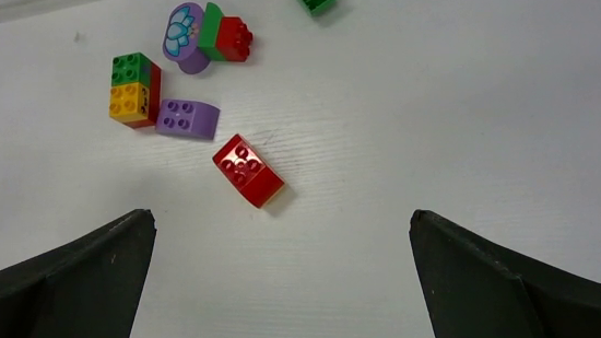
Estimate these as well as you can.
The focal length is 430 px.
Operator: For this image, determine the depth of the curved purple brick near [179, 46]. Report lengths in cm. A rough figure will do. Write numbers in words.
Robot: forty-one centimetres
Operator: How broad is the small purple brick near [181, 117] in cm? A rough figure will do. Write numbers in words.
Robot: three centimetres
Operator: I'd like the real length of the small purple brick near [181, 117], please. Report lengths in cm. A rough figure will do. Write numbers in words.
Robot: six centimetres
